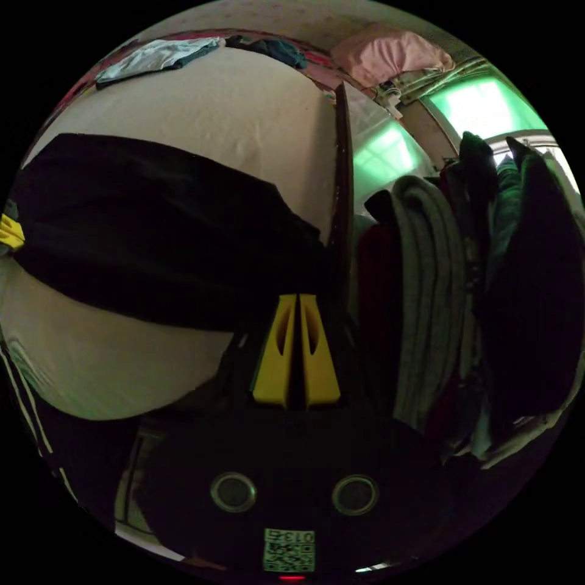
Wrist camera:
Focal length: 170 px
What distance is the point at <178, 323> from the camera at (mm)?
159 millimeters
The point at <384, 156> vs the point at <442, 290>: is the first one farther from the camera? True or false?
true
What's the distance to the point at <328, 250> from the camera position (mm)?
228 millimeters
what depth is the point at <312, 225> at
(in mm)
229 millimeters
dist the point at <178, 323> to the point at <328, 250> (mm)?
209 millimeters
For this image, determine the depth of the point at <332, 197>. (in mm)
245 millimeters
